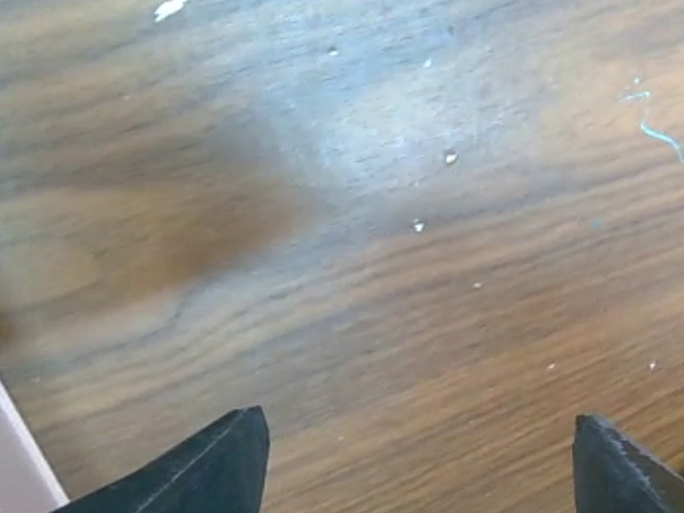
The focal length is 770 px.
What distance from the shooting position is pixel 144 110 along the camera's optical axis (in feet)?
0.638

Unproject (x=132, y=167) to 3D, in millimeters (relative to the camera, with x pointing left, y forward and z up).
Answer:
(50, 198, 22)

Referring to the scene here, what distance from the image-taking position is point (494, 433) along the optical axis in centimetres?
26.6

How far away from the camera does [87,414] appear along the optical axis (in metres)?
0.214

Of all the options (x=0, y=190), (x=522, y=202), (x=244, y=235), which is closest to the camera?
(x=0, y=190)

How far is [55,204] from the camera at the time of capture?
0.195 m

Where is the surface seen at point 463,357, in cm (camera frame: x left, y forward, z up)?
(-4.0, 25.0, -3.3)

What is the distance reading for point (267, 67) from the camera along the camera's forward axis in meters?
0.200

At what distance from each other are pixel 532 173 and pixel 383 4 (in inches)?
2.76

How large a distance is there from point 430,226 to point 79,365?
0.340ft

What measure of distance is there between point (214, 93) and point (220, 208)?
30mm

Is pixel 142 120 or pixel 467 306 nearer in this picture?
pixel 142 120

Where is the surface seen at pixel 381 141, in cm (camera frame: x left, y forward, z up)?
(-1.1, 21.7, 3.2)

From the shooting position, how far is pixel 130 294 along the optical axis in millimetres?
208

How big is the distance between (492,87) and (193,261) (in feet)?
0.321

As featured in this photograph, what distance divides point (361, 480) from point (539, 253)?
96 millimetres

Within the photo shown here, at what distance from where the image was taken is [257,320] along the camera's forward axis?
0.727ft

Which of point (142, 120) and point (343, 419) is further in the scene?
point (343, 419)

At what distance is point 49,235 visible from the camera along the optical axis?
19.7cm

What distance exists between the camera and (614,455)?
0.111 metres

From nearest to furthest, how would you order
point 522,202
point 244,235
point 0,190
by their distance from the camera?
point 0,190, point 244,235, point 522,202

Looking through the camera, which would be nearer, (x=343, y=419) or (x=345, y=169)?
(x=345, y=169)

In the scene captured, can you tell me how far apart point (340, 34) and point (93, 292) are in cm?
9.1
